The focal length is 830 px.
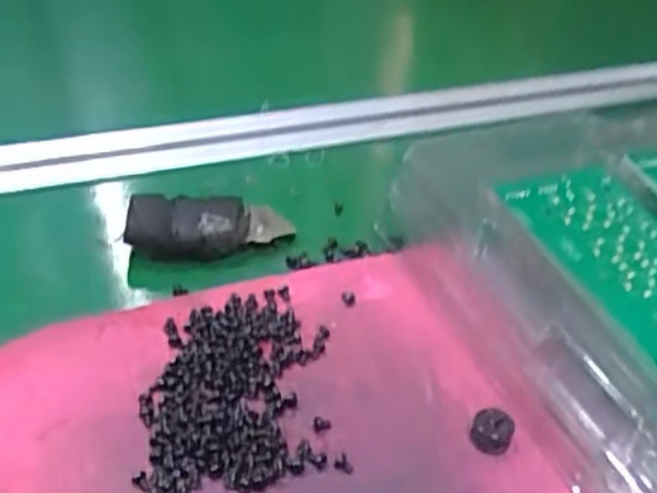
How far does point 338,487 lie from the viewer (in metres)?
0.274

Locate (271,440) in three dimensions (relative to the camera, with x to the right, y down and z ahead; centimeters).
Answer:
(-2.0, 6.6, 28.3)

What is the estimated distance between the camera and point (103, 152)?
43.0cm

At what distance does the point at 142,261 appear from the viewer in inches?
14.31

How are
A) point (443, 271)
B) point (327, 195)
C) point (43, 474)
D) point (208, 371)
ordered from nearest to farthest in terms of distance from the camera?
point (43, 474), point (208, 371), point (443, 271), point (327, 195)

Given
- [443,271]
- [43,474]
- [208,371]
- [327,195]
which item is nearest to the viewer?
[43,474]

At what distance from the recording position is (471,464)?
0.936 ft

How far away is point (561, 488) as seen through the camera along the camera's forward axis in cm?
27.8

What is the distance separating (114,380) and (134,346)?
0.059 feet

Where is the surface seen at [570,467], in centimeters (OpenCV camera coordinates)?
(8.3, 7.5, 28.1)

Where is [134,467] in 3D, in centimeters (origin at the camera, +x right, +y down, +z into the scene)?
(-6.4, 7.2, 27.2)

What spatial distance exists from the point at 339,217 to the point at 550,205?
0.354ft

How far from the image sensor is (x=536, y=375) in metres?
0.289

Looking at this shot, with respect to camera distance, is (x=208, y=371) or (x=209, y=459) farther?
(x=208, y=371)

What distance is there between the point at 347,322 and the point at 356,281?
0.079 ft

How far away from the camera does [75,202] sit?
38.7cm

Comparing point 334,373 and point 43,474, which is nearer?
point 43,474

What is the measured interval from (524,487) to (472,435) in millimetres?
25

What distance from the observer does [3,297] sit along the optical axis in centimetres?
36.7

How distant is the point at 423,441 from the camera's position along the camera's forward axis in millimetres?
290

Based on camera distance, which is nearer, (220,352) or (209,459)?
(209,459)

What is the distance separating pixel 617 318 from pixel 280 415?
0.123 m

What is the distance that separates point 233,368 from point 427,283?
0.094 metres
